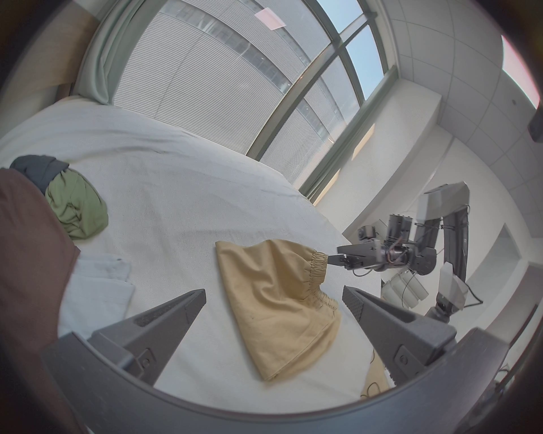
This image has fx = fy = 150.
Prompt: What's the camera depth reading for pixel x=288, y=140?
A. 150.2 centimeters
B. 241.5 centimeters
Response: A

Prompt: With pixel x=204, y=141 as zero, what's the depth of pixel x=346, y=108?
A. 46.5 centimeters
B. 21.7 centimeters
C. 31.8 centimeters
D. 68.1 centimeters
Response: D

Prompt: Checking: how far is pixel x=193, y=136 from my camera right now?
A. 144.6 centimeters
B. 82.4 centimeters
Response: B

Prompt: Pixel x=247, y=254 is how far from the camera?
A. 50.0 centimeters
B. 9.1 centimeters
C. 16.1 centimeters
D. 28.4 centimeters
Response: D

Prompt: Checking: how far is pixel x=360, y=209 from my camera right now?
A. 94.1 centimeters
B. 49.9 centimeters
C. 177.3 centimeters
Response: C

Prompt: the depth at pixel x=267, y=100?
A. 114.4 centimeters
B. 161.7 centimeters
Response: A

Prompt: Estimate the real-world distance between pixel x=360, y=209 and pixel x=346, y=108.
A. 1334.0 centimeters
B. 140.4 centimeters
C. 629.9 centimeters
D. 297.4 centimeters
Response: B

